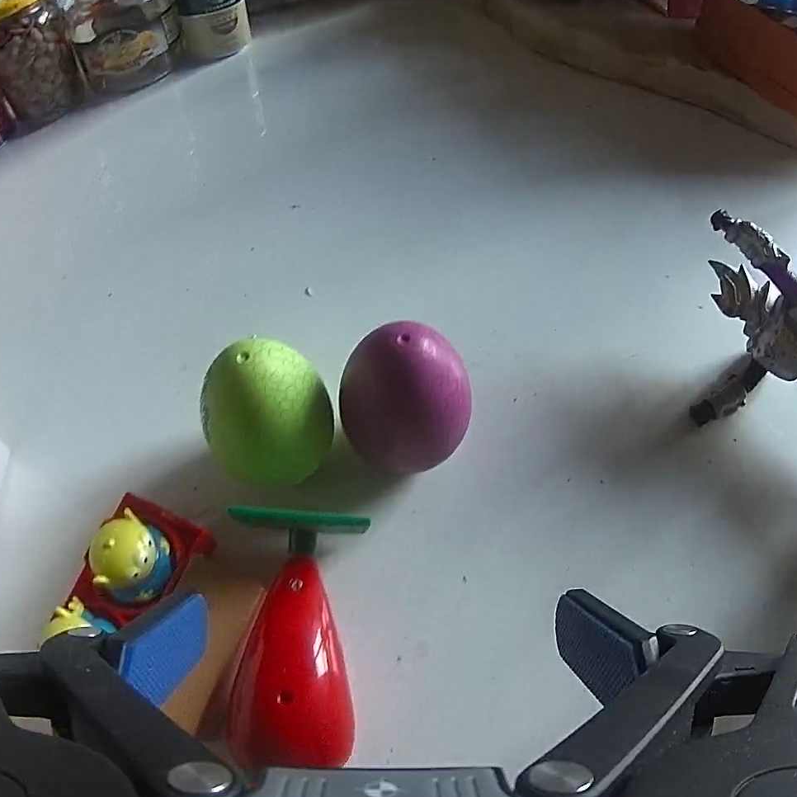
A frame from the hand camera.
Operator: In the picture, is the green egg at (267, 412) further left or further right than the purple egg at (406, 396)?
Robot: left
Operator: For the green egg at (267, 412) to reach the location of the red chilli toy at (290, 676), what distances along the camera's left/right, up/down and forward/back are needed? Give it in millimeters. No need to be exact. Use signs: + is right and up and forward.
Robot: (9, -79, -17)
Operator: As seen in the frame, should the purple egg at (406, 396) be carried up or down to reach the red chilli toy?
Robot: down
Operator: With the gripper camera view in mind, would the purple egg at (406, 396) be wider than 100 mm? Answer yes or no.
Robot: No
